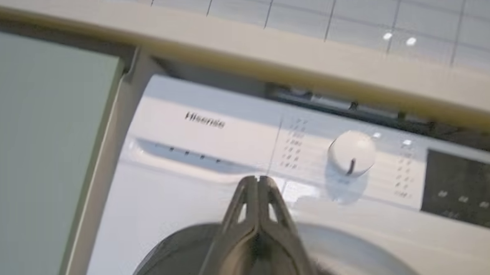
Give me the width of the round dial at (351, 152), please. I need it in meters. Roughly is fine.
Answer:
roughly 0.05 meters
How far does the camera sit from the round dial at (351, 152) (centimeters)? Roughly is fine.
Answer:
I'd estimate 36 centimeters.
